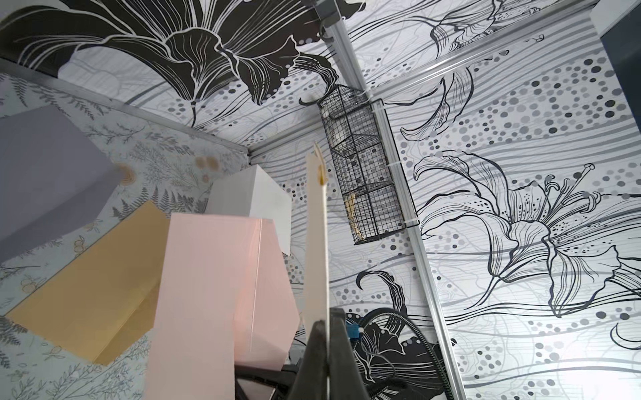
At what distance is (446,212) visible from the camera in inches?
23.63

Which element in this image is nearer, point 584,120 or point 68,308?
point 68,308

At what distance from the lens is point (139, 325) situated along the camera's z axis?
355mm

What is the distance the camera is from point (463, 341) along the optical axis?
57.7cm

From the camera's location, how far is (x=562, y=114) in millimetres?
522

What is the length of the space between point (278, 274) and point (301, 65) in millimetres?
430

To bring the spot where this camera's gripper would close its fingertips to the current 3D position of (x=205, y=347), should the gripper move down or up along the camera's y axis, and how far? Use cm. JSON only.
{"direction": "down", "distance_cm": 10.2}

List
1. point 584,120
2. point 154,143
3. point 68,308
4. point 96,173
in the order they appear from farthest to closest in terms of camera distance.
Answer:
point 584,120 > point 154,143 > point 96,173 > point 68,308

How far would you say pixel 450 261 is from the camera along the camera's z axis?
59.2 cm

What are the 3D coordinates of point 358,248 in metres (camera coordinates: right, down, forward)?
(0.104, 0.136, 0.686)

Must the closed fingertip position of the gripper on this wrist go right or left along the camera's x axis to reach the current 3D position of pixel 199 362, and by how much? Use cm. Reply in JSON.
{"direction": "left", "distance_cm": 13.7}

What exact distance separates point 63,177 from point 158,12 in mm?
264

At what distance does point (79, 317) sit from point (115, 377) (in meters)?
0.097

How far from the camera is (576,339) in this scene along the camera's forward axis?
0.502 metres

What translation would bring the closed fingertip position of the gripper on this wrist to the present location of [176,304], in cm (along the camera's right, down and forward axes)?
(-17.0, 6.0, 16.3)

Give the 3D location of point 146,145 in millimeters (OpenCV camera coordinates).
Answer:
(-357, -104, 453)

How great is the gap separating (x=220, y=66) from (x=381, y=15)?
1.049 feet

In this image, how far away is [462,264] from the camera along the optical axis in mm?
583

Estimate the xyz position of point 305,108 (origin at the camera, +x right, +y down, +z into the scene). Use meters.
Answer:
(-0.056, -0.255, 0.662)

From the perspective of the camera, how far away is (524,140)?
54.6 cm

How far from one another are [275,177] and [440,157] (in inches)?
20.44

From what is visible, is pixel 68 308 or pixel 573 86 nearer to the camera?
pixel 68 308

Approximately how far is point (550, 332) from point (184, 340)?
739mm

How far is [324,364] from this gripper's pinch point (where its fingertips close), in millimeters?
27

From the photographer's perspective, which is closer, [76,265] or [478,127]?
[76,265]

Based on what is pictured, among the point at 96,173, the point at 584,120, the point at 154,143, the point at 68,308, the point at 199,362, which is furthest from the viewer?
the point at 584,120

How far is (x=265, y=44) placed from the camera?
42.6 centimetres
